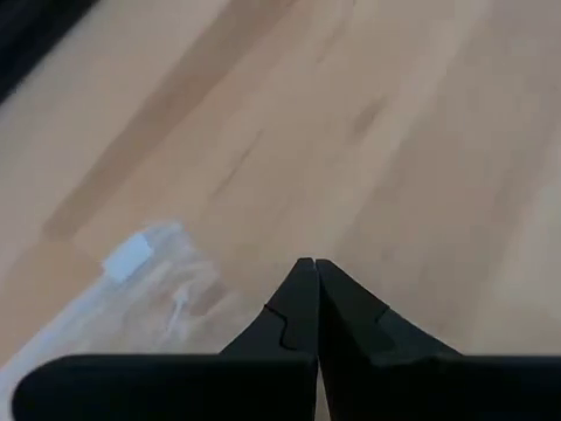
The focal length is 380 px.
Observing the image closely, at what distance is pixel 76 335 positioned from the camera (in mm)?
111

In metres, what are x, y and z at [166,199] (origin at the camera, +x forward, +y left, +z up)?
(0.123, 0.037, 0.004)

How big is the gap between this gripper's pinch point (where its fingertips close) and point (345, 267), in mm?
9

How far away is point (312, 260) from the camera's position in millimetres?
109

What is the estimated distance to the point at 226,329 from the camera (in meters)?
0.107

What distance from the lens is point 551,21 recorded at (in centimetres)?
13.1

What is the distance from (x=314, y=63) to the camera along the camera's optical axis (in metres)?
0.135

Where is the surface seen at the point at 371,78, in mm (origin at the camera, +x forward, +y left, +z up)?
(130, -31, 45)

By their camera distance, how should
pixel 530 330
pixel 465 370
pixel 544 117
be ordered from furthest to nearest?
pixel 544 117, pixel 530 330, pixel 465 370

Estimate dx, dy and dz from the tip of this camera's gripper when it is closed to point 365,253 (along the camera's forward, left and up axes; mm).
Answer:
(1, -14, 8)

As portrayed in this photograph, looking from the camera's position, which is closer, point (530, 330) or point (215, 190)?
point (530, 330)

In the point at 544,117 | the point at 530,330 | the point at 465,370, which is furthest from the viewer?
the point at 544,117

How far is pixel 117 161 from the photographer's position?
13.0cm

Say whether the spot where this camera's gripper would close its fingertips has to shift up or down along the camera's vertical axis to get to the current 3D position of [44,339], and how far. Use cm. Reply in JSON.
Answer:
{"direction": "down", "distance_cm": 1.8}

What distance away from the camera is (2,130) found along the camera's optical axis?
14.0cm

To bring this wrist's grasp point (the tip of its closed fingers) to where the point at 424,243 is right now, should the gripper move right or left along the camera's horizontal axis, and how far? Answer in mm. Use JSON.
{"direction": "right", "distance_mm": 31}

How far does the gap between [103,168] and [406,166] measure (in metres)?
0.100

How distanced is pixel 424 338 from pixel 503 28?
122 millimetres

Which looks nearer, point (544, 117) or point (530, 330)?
point (530, 330)

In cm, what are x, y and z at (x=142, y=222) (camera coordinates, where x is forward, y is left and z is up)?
(12.1, 4.4, -0.4)

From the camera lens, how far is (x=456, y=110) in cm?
12.3

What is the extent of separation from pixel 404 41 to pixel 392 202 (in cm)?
6.2

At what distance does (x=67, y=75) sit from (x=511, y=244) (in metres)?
0.165

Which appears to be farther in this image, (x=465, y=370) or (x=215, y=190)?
(x=215, y=190)

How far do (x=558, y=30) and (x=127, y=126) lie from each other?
0.502ft

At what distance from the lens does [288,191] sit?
0.391 feet

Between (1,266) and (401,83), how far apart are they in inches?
5.70
